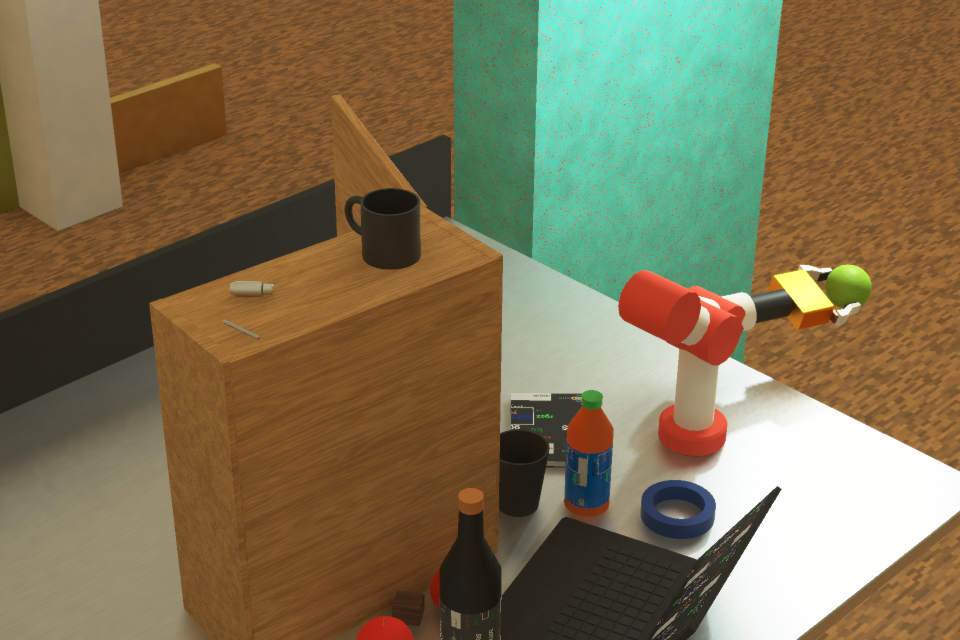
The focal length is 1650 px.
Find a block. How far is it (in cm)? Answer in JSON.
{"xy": [408, 607], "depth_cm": 218.8}
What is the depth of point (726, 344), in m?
2.448
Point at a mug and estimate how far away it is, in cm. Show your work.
Pixel: (388, 227)
Opposite edges: (381, 189), (384, 268)
Size in pixels = sqrt((384 - 381)^2 + (268 - 189)^2) = 79 px
Actual size ≈ 10.4 cm
Distance = focal length * actual size / size in pixels = 1650 * 10.4 / 79 = 217.2 cm
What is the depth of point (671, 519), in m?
2.358
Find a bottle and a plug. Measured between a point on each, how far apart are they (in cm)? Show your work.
Bottle: at (588, 458), depth ≈ 234.6 cm
Plug: at (251, 289), depth ≈ 197.6 cm
Gap in the image plane ≈ 48.7 cm
Depth gap = 234.6 - 197.6 = 37.0 cm
Distance = sqrt(gap in the image plane^2 + depth gap^2) = sqrt(48.7^2 + 37.0^2) = 61.2 cm
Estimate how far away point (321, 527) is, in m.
2.073
